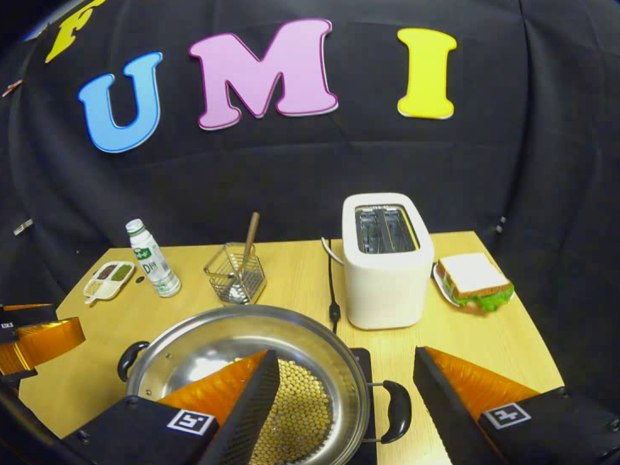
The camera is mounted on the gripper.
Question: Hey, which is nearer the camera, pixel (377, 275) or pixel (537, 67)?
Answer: pixel (377, 275)

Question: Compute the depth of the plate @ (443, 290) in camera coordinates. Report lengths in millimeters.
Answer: 445 millimeters

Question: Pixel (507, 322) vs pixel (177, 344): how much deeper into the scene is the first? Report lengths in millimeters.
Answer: 57 millimeters

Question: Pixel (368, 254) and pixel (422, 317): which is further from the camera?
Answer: pixel (422, 317)

